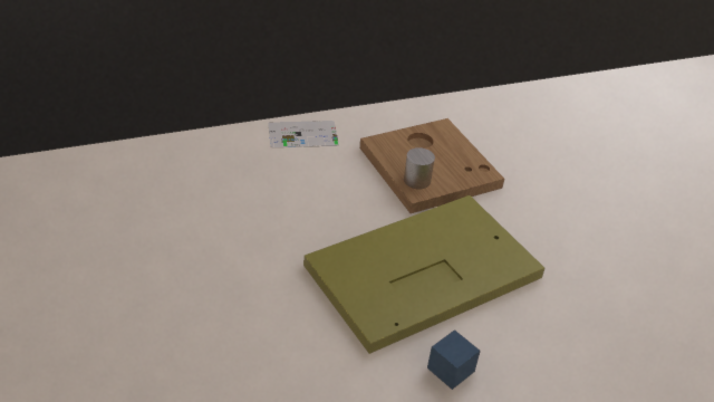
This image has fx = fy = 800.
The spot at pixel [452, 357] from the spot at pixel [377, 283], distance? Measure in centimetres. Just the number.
12.3
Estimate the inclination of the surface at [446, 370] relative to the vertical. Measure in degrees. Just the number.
0
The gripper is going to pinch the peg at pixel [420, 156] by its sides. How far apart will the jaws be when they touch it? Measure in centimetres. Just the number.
3.2
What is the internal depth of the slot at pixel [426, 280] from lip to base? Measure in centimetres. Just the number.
0.4
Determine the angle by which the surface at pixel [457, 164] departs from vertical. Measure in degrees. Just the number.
90
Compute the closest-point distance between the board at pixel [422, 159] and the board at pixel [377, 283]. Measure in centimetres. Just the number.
1.1
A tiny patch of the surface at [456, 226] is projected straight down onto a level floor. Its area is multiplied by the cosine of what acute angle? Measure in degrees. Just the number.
0
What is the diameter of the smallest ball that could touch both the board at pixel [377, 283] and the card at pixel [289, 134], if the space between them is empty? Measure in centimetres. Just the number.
16.6
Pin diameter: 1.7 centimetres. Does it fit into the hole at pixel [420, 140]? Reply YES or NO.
YES.
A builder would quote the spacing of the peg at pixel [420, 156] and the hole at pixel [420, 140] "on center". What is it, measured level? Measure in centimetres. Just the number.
8.0
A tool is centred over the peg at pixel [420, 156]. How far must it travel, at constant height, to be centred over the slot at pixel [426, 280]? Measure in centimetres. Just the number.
16.2
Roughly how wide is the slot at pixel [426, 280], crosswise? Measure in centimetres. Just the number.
3.3
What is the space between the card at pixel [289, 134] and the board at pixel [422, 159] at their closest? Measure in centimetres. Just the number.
2.6
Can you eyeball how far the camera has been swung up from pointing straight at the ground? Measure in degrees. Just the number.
49
